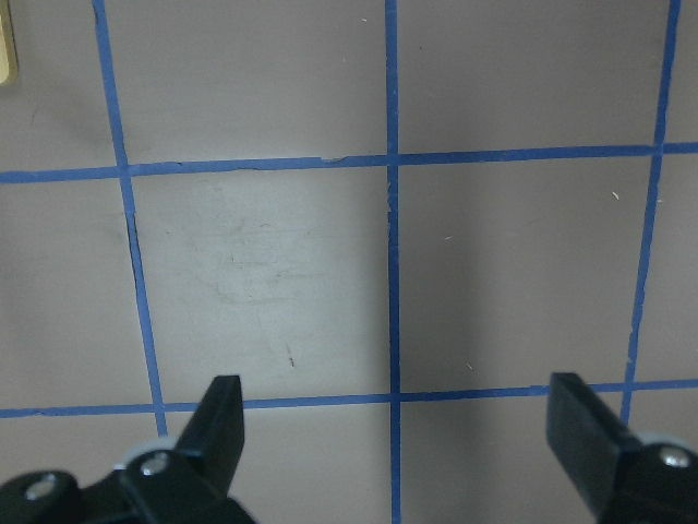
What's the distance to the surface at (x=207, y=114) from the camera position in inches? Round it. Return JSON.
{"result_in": 17}
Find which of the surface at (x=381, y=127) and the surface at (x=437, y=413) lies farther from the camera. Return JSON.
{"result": "surface at (x=437, y=413)"}
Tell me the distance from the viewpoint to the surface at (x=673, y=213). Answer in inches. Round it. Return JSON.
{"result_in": 19}
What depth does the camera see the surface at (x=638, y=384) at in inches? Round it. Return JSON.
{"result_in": 21}
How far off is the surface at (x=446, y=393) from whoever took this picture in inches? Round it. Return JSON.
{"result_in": 20}
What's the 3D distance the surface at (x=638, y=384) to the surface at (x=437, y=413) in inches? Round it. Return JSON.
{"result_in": 8}
